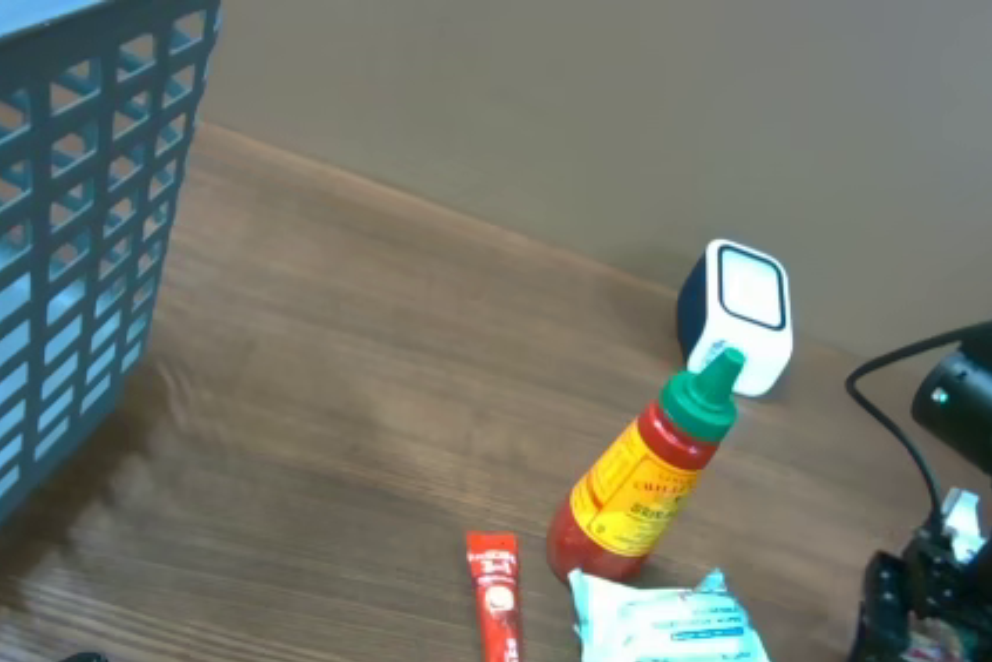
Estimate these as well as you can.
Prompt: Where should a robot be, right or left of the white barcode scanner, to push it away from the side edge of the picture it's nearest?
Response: Right

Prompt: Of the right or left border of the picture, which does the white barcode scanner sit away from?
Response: Left

